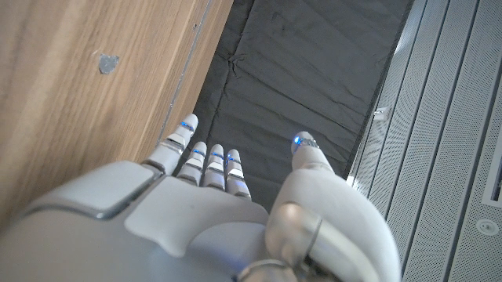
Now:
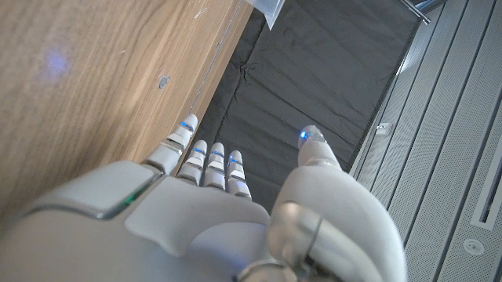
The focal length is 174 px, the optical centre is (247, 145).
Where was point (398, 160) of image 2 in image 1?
[398, 144]
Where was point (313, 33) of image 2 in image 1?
[304, 16]
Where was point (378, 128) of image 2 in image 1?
[375, 113]
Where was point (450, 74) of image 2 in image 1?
[446, 51]
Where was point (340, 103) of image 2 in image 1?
[338, 89]
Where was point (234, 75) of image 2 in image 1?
[222, 68]
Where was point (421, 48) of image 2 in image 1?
[413, 28]
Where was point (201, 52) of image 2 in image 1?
[170, 31]
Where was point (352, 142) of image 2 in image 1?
[353, 130]
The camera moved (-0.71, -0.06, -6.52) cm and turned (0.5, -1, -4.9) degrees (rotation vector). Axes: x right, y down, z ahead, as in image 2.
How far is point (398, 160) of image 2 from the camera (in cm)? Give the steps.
Same point in image 1: (398, 144)
Lens distortion: small
Corrected for the turn = (398, 144) rotated by (-0.5, 1, 4.9) degrees = (403, 159)
Parallax in x = 403 - 398 = 5 px, too small to triangulate
Estimated depth ≈ 155.4 cm
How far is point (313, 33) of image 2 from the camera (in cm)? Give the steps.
Same point in image 1: (304, 16)
Lens distortion: small, but non-square pixels can throw off triangulation
Estimated depth ≈ 86.9 cm
